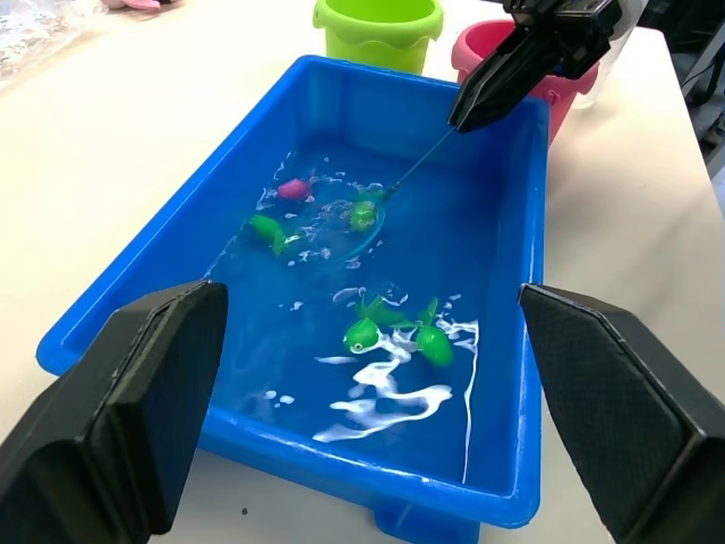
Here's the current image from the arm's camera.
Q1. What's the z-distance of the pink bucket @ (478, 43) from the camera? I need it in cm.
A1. about 32.9 centimetres

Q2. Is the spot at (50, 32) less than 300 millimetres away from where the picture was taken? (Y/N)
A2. N

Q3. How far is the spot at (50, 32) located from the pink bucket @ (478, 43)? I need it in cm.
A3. about 50.6 centimetres

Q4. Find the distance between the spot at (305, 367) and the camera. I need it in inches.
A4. about 9.1 inches

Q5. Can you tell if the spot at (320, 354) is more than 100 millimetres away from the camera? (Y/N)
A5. Y

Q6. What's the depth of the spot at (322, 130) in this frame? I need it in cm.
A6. about 35.5 centimetres

